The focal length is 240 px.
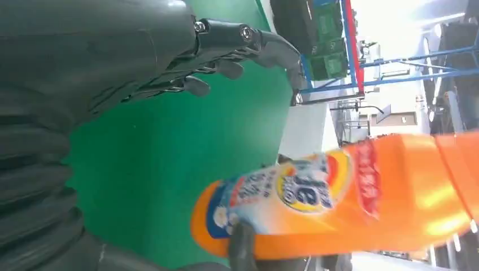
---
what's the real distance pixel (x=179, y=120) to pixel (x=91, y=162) Looks like 15.1 centimetres.
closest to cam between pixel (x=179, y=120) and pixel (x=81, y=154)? The closer one is pixel (x=81, y=154).
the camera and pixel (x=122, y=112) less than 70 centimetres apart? Yes
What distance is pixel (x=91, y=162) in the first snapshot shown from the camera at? It's roughly 25.9 centimetres from the lens.
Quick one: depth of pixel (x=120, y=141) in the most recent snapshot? Its depth is about 29.1 centimetres.
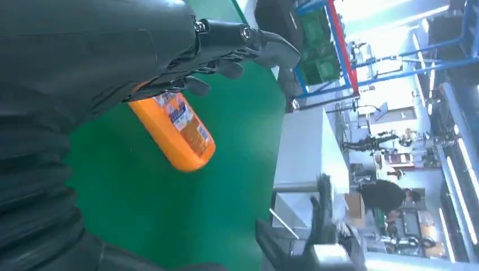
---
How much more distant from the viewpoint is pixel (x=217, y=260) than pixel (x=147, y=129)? 10.6 centimetres more distance.
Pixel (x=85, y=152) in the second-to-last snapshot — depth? About 25.4 centimetres from the camera.
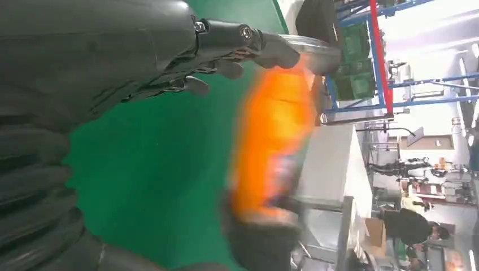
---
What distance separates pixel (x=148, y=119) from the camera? Roughly 30.4 centimetres from the viewpoint.
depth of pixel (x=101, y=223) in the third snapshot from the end Around 27.0 centimetres.
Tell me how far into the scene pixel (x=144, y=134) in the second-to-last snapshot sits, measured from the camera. It's about 35.7 centimetres away.
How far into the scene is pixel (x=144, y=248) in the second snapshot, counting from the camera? It's roughly 32.2 centimetres from the lens.
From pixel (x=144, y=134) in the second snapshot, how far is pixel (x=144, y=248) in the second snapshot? The distance is about 15.8 centimetres.
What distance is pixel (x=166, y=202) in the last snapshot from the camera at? It's about 32.5 centimetres away.
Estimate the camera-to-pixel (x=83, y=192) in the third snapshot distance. Roughly 23.5 centimetres.
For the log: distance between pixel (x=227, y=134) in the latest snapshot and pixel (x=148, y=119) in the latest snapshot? I get 17.7 centimetres.
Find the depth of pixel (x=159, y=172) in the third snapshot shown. Roughly 31.7 centimetres.
